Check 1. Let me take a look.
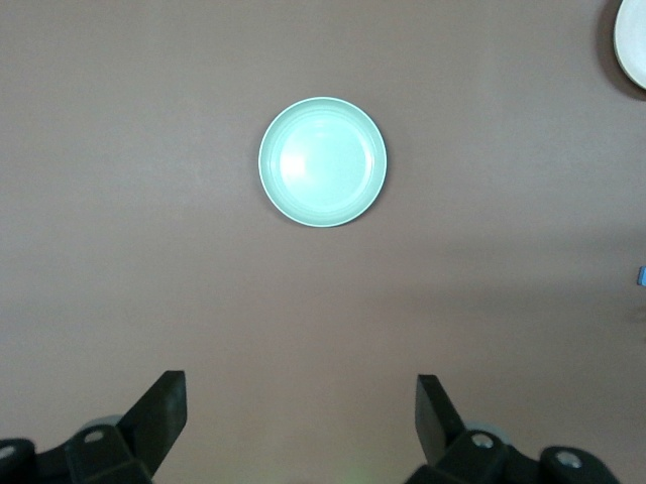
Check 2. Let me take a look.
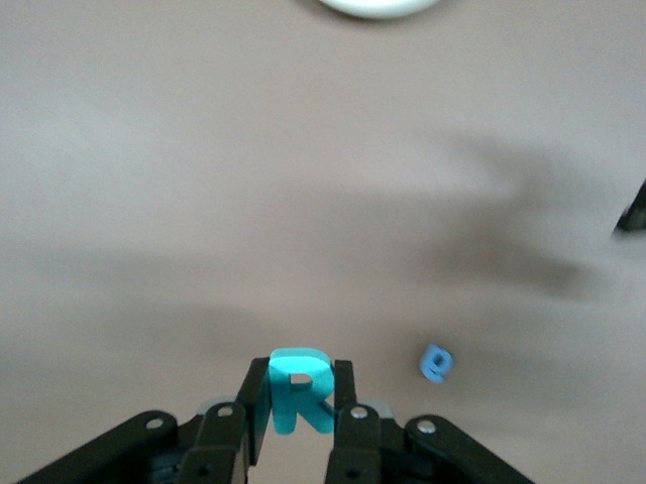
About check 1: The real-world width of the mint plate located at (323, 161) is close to 20.2 cm.
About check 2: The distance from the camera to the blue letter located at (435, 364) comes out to 38.2 cm.
